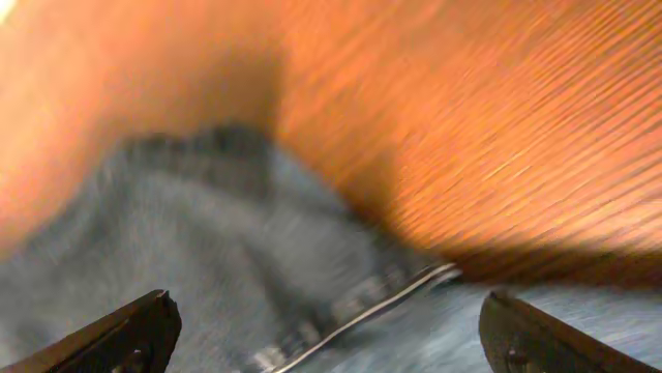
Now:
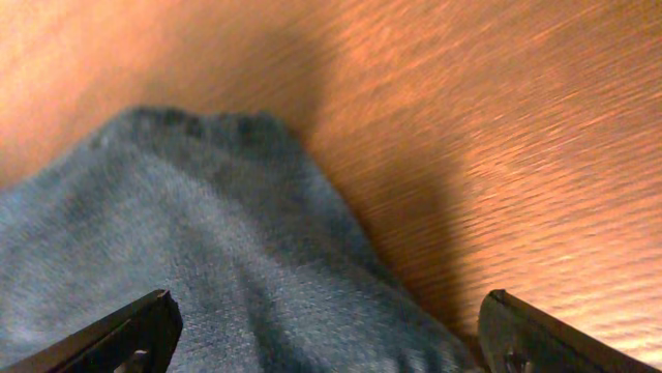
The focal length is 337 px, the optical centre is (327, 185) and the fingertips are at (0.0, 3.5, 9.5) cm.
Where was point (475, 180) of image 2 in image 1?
[413, 130]
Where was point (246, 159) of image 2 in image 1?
[228, 160]
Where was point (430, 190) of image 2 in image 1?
[381, 147]
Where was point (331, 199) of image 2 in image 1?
[305, 174]
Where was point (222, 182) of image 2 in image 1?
[213, 183]
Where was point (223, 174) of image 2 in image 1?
[210, 174]
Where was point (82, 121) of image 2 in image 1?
[84, 160]
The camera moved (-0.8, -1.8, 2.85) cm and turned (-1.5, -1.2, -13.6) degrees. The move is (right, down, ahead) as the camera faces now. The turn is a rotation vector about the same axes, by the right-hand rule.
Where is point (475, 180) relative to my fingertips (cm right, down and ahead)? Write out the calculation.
Match in image 1: (413, 130)
Lens distortion: small
Without the rotation = (413, 130) rotated by (1.5, 1.2, 13.6) degrees = (433, 143)
Parallax in x = 433 - 475 = -42 px
Pixels from centre = 433 - 327 = 106 px
Depth = (focal length · move right - pixels from centre · move ahead) / parallax = (337 · (-0.8) - 106 · 2.85) / (-42) = (-269.6 - 302.1) / (-42) = -571.7 / (-42) = 13.6 cm
Right of the camera = (x - centre x) · depth / focal length = (475 - 327) · 13.6 / 337 = 6.0 cm
Down from the camera = (y - centre y) · depth / focal length = (180 - 185) · 13.6 / 337 = -0.2 cm
Offset = (right, down, depth) - fingertips = (6.0, -0.2, 13.6) - (0.0, 3.5, 9.5) = (6.0, -3.7, 4.1) cm
Would closing now pinch that exact spot? no
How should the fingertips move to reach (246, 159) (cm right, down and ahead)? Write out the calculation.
Match in image 1: (228, 160)
Lens distortion: small
Without the rotation = (228, 160) rotated by (1.5, 1.2, 13.6) degrees = (245, 130)
Parallax in y = 130 - 159 = -29 px
Pixels from centre = 130 - 185 = -55 px
Depth = (focal length · move down - pixels from centre · move ahead) / parallax = (337 · (-1.8) - (-55) · 2.85) / (-29) = (-606.6 - (-156.75)) / (-29) = -449.85 / (-29) = 15.5 cm
Right of the camera = (x - centre x) · depth / focal length = (246 - 327) · 15.5 / 337 = -3.7 cm
Down from the camera = (y - centre y) · depth / focal length = (159 - 185) · 15.5 / 337 = -1.2 cm
Offset = (right, down, depth) - fingertips = (-3.7, -1.2, 15.5) - (0.0, 3.5, 9.5) = (-3.7, -4.7, 6.0) cm
Would closing now pinch that exact spot? no
